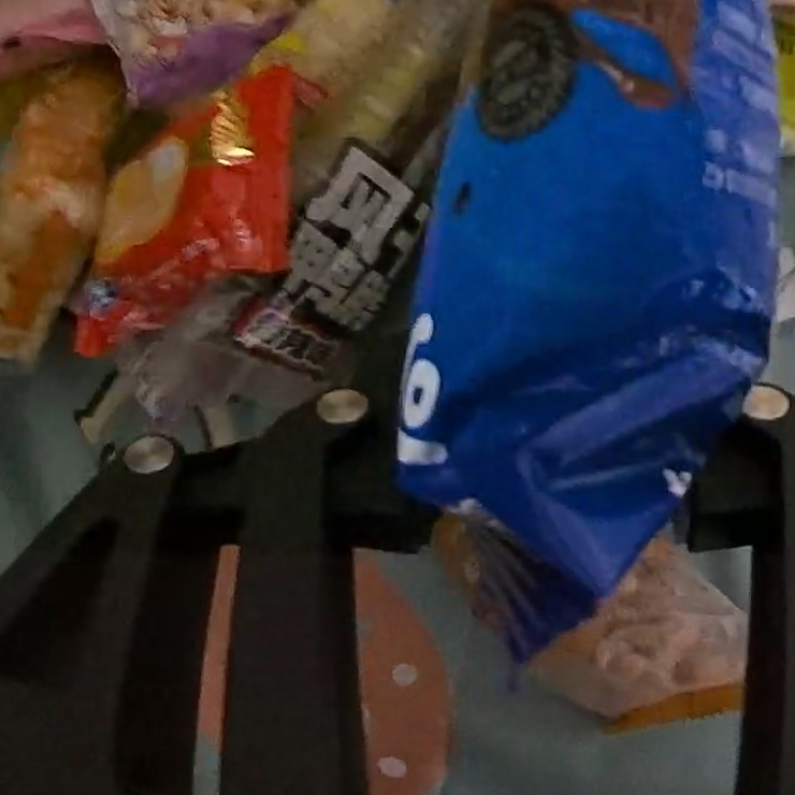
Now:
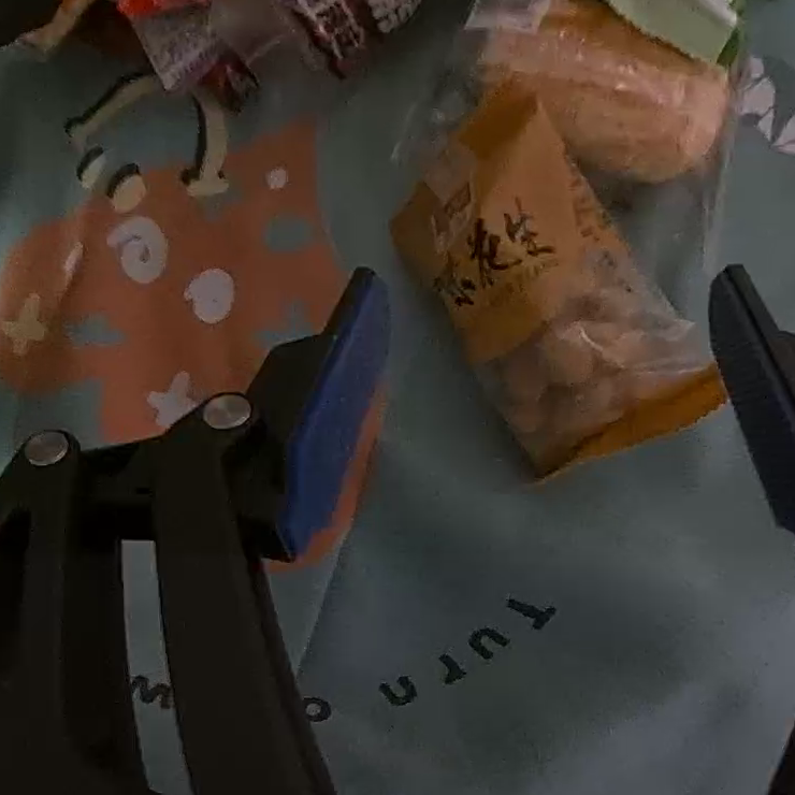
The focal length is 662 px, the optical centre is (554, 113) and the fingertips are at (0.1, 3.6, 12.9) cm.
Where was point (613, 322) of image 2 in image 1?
[664, 623]
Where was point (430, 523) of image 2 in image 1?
[517, 770]
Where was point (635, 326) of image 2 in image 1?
[687, 622]
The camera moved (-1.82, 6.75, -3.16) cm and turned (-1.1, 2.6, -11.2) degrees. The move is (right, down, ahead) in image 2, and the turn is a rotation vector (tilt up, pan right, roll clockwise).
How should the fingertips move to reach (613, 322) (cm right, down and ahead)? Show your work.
In image 1: (664, 623)
Lens distortion: too large to triangulate
Depth by eye ≈ 14.5 cm
Right of the camera ≈ 1.4 cm
Down from the camera ≈ 4.8 cm
From the fingertips = (right, down, depth) − fingertips = (1.4, 4.8, 14.5) − (0.1, 3.6, 12.9) = (1.3, 1.2, 1.6) cm
Between the fingers? maybe
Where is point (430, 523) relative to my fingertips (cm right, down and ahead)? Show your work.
In image 1: (517, 770)
Lens distortion: too large to triangulate
Depth by eye ≈ 15.0 cm
Right of the camera ≈ -3.3 cm
Down from the camera ≈ 11.0 cm
From the fingertips = (right, down, depth) − fingertips = (-3.3, 11.0, 15.0) − (0.1, 3.6, 12.9) = (-3.4, 7.4, 2.1) cm
Between the fingers? no
